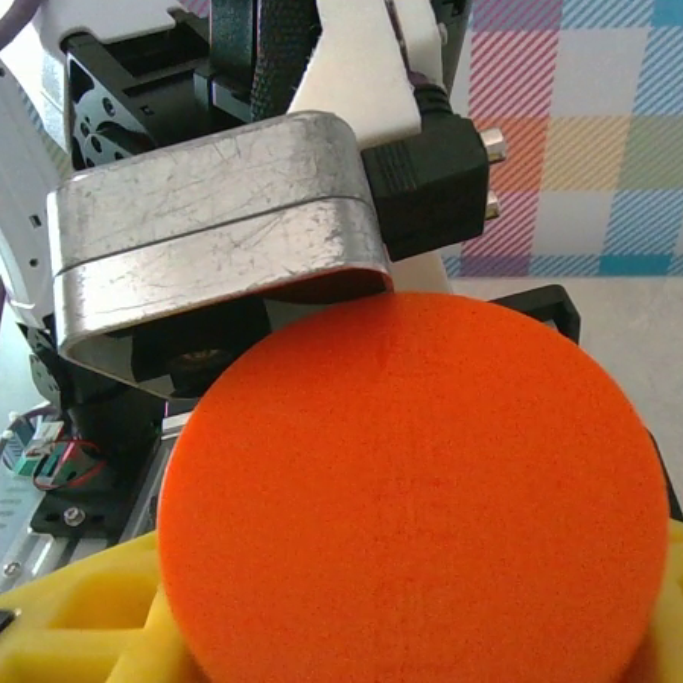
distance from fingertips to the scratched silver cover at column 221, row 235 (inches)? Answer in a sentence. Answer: The straight-line distance between the gripper tips and the scratched silver cover is 2.1 in.
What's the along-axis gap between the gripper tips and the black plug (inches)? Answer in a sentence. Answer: The fingertips would come level with the black plug after a forward move of 0.4 in.
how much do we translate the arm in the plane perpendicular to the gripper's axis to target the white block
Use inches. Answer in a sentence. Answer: Along its own axes, the gripper should go toward the white block by 0.1 in to the left and 2.8 in up.
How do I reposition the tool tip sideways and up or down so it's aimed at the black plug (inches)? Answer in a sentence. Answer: Relative to where the gripper currently aims, the black plug lies 0.3 in to the right and 2.1 in up.
